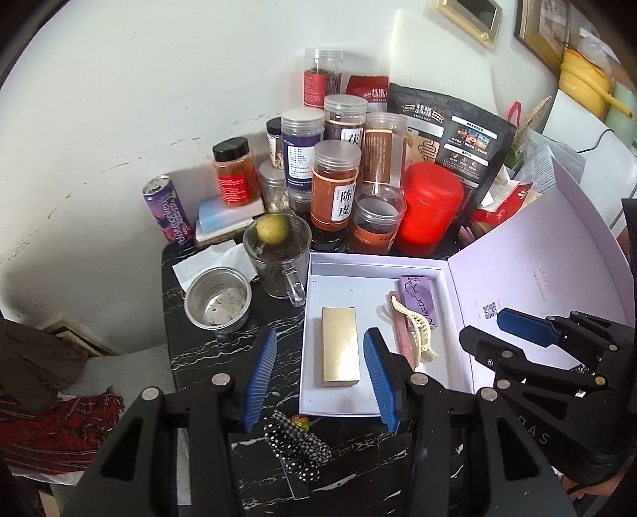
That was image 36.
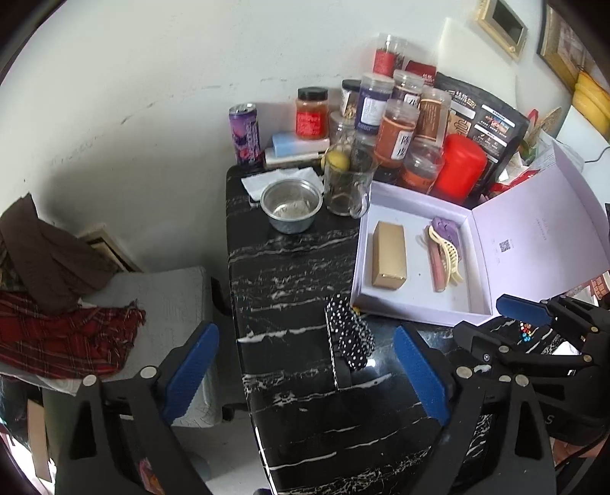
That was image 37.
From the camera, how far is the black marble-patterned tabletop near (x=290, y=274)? 35.4 cm
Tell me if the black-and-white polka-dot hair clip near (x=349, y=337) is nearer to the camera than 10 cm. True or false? false
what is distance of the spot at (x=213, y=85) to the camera 33.8 cm
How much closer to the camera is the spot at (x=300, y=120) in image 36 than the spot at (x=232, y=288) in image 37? 8.1 cm
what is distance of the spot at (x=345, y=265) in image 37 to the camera 36.5 cm
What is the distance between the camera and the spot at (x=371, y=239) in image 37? 38.8 cm
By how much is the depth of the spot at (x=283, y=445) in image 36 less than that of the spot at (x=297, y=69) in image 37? 14.7 cm
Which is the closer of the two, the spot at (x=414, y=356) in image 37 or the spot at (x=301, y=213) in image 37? the spot at (x=414, y=356) in image 37
